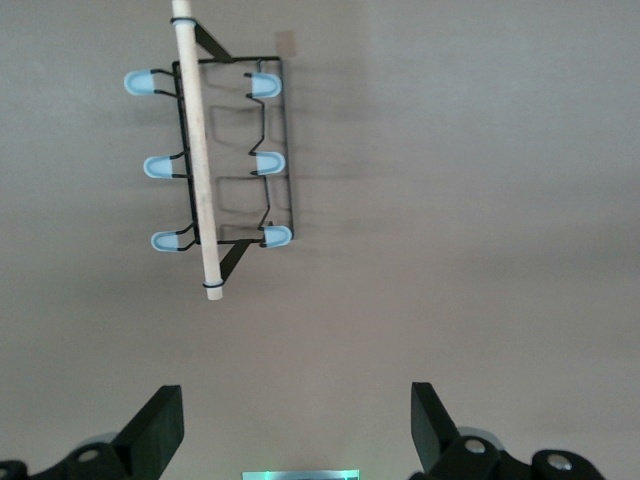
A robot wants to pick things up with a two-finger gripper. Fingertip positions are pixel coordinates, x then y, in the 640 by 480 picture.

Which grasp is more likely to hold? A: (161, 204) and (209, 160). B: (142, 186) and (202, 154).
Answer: B

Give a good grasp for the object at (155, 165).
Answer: [[165, 144], [171, 186]]

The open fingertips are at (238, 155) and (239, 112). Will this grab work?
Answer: No

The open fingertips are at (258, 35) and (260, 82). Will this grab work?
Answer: No

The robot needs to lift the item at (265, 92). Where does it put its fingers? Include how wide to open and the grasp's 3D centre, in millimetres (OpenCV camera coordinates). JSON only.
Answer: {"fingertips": [[265, 66], [266, 111]], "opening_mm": 41, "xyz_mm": [-54, -148, 369]}

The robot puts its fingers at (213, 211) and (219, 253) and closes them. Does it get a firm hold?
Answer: No

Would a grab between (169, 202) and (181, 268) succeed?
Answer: Yes

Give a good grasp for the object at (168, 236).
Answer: [[174, 215], [182, 256]]

